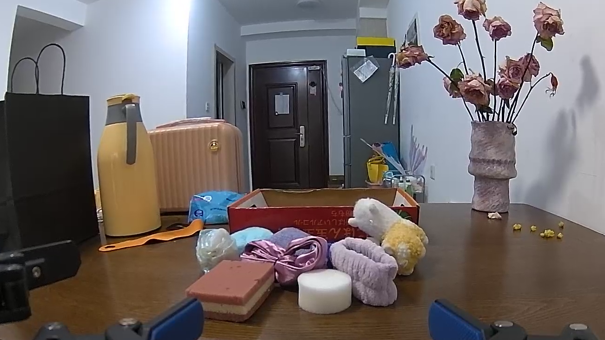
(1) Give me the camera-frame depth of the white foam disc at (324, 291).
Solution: 13.7 inches
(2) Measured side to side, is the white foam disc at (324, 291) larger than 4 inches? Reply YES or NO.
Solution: NO
